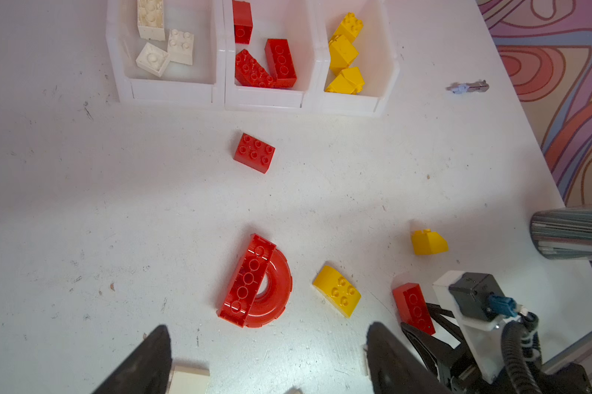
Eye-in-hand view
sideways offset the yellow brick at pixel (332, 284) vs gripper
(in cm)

Right by 8.6 cm.

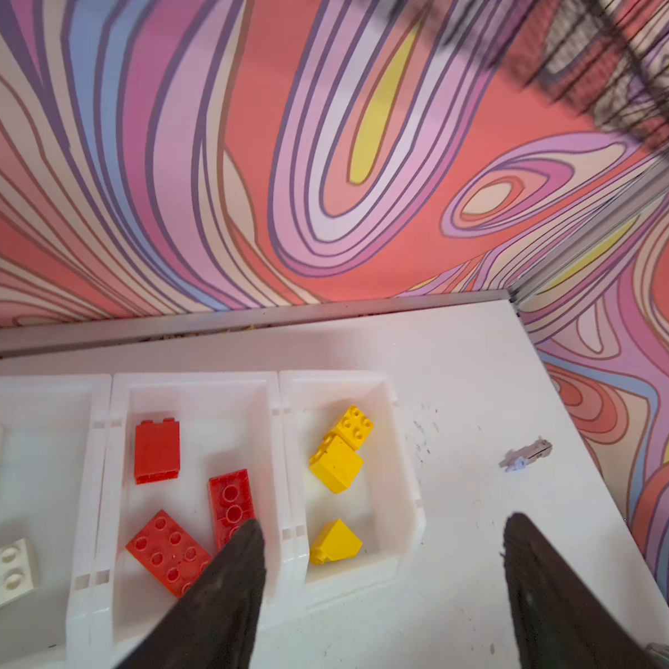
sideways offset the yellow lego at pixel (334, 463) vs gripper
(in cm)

Left by 4.4 cm.

